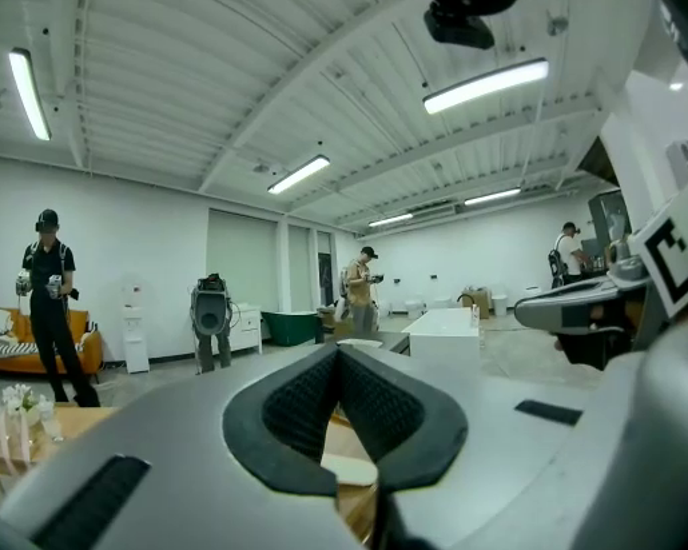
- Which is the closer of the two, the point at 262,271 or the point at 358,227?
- The point at 262,271
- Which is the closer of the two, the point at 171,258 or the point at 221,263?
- The point at 171,258
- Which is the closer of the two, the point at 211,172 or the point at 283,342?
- The point at 211,172
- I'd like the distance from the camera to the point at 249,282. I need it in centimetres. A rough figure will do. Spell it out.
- Three hundred fifty-four centimetres
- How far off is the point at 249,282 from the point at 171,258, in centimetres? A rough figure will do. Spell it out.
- One hundred forty-two centimetres
